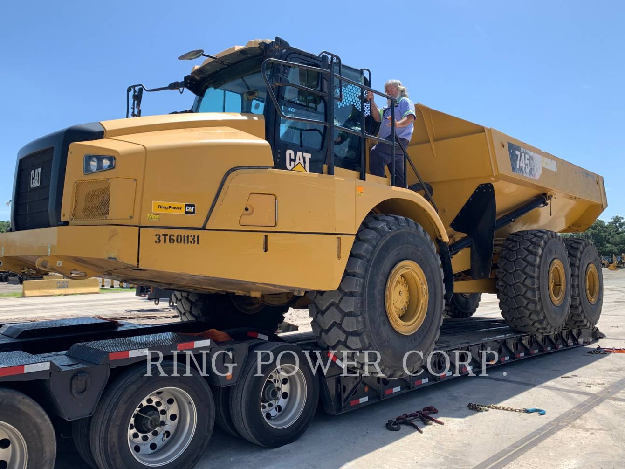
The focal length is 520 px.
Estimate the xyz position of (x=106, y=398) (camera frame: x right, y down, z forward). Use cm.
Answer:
(-138, 110, 350)

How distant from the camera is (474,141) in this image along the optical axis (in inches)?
267

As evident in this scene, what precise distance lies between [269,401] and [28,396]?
75.3 inches

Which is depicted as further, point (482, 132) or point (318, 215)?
point (482, 132)

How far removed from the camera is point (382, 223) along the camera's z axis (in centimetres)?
486

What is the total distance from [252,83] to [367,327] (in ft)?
8.28

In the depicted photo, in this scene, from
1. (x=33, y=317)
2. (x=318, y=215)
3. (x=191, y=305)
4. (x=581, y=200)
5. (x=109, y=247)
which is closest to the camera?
(x=109, y=247)

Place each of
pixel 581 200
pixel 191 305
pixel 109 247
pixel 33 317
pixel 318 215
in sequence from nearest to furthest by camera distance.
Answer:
pixel 109 247 → pixel 318 215 → pixel 191 305 → pixel 581 200 → pixel 33 317

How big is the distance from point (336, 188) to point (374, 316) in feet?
3.89

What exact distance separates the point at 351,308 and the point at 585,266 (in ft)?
19.8

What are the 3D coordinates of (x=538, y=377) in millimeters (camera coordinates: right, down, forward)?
(3018, 1906, 6968)

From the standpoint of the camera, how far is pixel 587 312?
866 cm

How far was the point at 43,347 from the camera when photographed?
4658 mm

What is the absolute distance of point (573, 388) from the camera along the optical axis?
20.8ft

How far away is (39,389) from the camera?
3.33 metres

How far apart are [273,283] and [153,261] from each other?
0.96 meters

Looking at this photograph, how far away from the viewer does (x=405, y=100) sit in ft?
18.5

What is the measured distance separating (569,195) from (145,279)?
298 inches

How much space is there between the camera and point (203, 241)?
3738 mm

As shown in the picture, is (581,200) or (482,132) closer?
(482,132)

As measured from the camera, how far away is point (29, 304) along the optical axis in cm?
1724

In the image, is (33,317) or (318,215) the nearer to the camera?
(318,215)

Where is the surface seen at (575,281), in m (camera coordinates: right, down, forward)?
(4.21, 0.75, 8.33)
